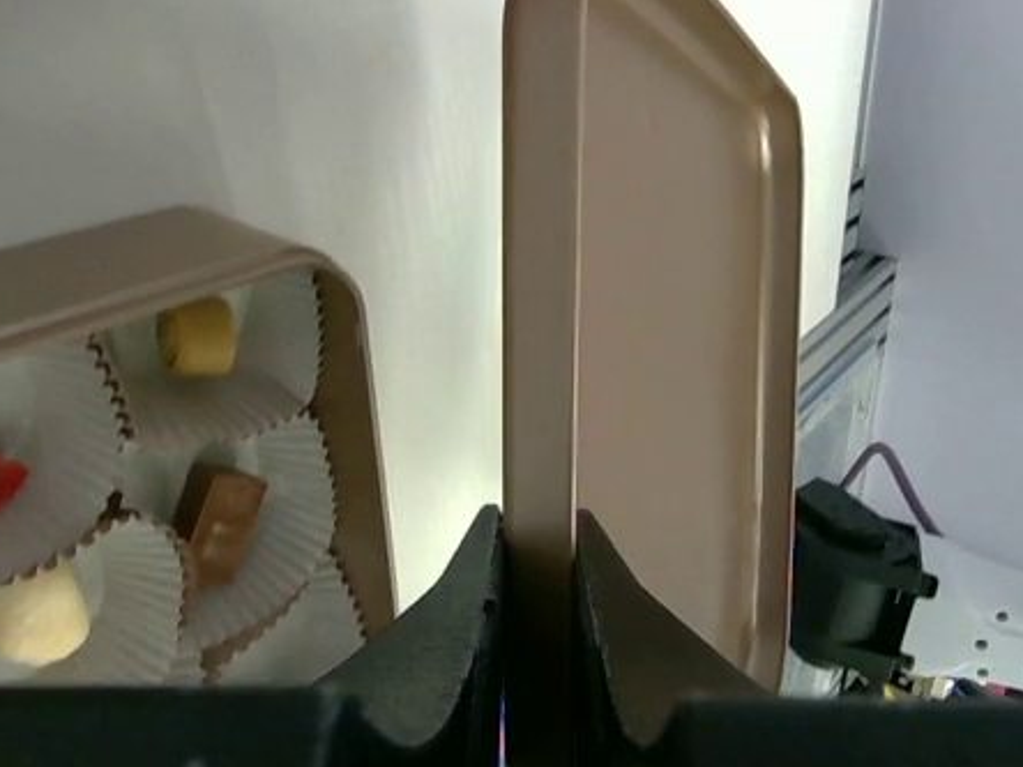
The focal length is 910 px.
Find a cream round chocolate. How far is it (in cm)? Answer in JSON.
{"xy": [33, 620], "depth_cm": 24.4}
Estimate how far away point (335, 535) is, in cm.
31.0
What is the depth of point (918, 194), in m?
0.705
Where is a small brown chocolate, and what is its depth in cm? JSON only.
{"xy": [222, 498], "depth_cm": 28.1}
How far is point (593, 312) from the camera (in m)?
0.169
